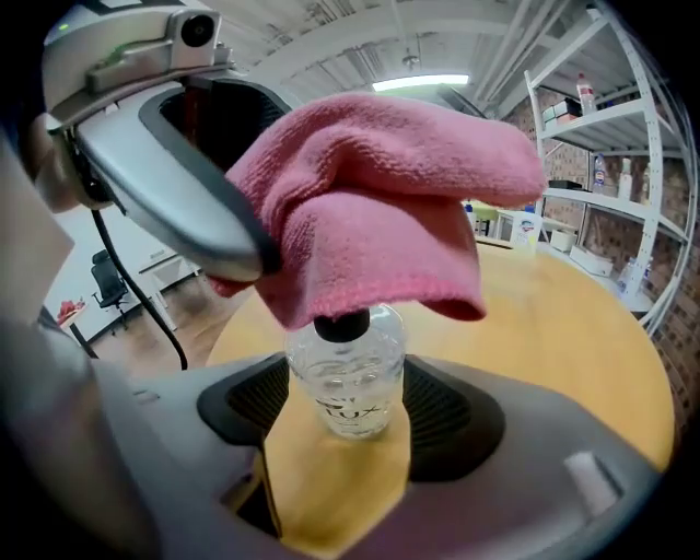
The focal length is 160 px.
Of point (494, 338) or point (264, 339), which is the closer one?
point (494, 338)

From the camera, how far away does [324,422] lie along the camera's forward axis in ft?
0.417

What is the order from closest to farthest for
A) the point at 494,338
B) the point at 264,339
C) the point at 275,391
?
the point at 275,391 < the point at 494,338 < the point at 264,339

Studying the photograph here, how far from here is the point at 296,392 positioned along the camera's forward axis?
0.518ft

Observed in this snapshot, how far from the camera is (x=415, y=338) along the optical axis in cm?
21.0

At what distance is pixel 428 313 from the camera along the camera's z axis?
9.81 inches

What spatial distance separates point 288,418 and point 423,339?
0.619 feet

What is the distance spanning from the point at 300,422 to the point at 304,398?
27mm

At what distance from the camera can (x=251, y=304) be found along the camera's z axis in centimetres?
33.4

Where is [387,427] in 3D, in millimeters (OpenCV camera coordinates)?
(37, 140, 118)

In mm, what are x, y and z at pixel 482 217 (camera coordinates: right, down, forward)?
(1730, -737, 1699)

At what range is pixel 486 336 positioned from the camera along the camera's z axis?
183 millimetres

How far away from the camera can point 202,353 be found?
3.759 feet

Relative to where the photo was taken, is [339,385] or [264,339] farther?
[264,339]

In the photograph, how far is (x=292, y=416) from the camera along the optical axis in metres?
0.133

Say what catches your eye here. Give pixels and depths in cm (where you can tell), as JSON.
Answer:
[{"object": "cloth", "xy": [372, 209]}, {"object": "soap dispenser", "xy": [348, 377], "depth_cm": 6.1}]

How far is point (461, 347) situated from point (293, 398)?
0.212 m

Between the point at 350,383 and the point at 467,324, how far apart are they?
23.6cm
